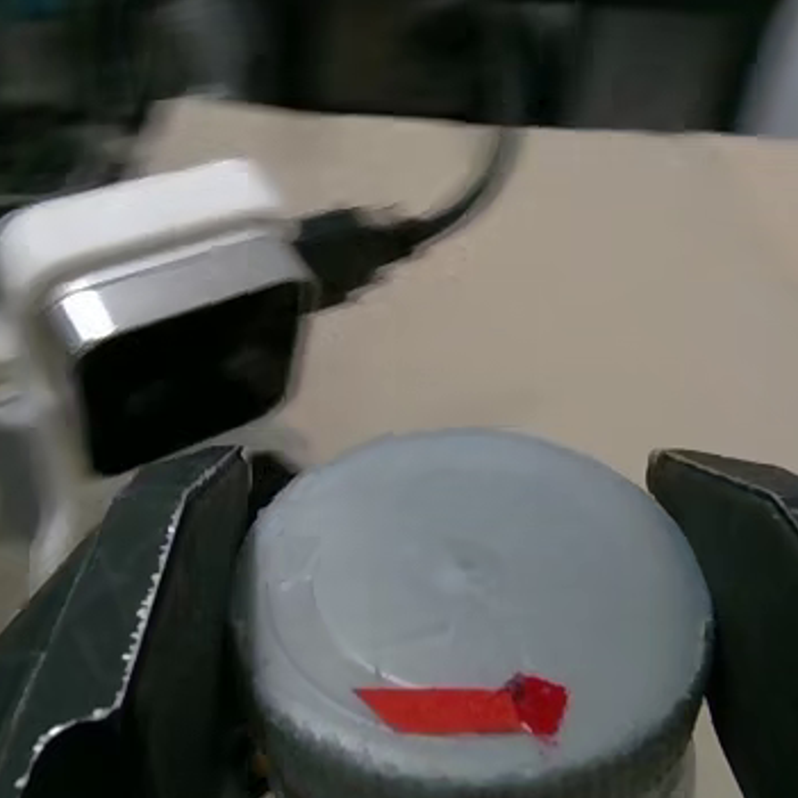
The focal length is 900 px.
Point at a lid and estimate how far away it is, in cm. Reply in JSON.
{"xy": [462, 599], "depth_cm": 7.8}
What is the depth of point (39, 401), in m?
0.150
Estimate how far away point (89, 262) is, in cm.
13.8
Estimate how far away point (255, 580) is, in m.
0.082
